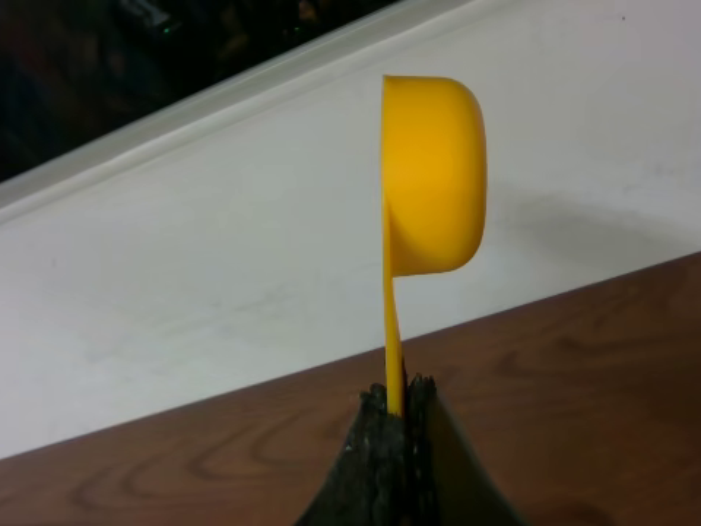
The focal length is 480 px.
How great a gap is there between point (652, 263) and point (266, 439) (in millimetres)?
536

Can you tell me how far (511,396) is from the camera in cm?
52.0

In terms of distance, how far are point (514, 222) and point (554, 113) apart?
0.127m

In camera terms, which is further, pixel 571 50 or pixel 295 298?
pixel 295 298

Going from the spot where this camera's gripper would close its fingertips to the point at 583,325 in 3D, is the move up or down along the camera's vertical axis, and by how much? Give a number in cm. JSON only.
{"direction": "down", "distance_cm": 4.0}

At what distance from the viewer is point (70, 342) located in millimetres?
646

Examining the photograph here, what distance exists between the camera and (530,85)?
1.401 ft

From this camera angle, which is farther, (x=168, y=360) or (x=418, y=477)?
(x=168, y=360)

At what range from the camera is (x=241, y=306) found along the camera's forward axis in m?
0.602

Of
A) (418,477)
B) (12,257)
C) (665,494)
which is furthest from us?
(12,257)

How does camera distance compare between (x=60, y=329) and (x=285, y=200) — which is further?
(x=60, y=329)

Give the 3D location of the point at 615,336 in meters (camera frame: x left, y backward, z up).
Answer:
(-0.302, -0.516, -0.084)

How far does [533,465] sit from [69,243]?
0.548 m

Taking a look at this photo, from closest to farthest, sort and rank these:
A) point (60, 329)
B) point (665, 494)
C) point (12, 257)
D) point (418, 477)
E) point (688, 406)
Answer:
point (418, 477) → point (665, 494) → point (688, 406) → point (12, 257) → point (60, 329)

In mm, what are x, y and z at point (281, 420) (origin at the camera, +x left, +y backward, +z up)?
(90, -636, -207)

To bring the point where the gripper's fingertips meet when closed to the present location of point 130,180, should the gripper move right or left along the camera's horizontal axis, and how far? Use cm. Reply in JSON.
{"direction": "left", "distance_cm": 23.0}

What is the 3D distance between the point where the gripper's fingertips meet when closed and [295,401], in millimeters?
579

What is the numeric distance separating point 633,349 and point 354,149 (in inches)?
14.59

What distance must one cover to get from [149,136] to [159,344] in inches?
11.30

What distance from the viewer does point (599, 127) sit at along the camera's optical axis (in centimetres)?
44.9

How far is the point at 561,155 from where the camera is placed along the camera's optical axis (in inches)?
18.47

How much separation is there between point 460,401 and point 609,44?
39.7 cm

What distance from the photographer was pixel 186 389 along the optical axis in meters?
0.709

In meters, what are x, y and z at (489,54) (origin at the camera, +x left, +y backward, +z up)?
(-0.125, -0.413, 0.186)

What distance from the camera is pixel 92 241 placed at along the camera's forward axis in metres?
0.546

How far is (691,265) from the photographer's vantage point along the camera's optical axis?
0.538 meters

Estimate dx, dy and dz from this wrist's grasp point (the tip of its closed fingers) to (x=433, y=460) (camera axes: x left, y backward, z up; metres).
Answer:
(-0.004, 0.027, 0.006)
